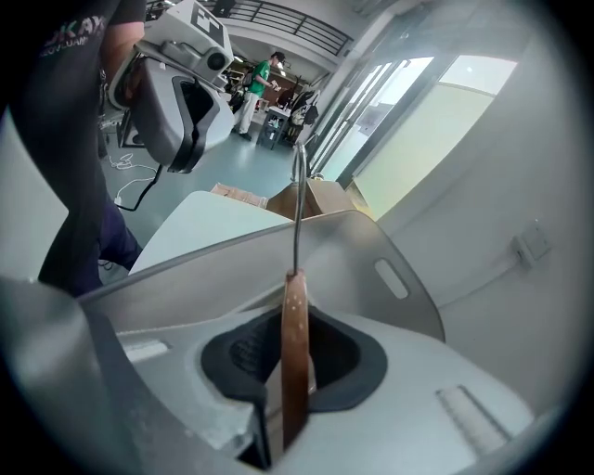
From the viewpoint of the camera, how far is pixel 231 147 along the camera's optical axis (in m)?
2.156

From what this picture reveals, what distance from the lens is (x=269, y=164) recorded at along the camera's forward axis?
2.279 m

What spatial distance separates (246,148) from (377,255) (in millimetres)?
2890

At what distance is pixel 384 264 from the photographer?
211mm

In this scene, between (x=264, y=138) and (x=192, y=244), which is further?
(x=264, y=138)

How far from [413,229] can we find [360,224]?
356 millimetres

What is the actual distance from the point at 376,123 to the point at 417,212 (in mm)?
1348

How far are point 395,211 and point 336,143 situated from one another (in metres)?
1.785

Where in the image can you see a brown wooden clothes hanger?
[295,371]

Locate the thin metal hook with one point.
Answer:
(301, 200)

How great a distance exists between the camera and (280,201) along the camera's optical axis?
2.557 feet

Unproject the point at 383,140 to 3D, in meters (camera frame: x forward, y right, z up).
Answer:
(1.011, 0.785, 0.863)

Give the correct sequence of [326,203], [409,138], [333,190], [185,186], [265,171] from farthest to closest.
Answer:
[265,171], [185,186], [409,138], [333,190], [326,203]

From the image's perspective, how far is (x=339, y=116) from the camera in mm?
2000

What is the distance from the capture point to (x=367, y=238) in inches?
8.24

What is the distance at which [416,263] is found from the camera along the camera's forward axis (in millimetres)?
363

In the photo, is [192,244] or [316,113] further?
[316,113]

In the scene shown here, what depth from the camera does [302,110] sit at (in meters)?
2.425

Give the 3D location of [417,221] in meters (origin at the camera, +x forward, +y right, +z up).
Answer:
(0.386, 0.403, 0.047)
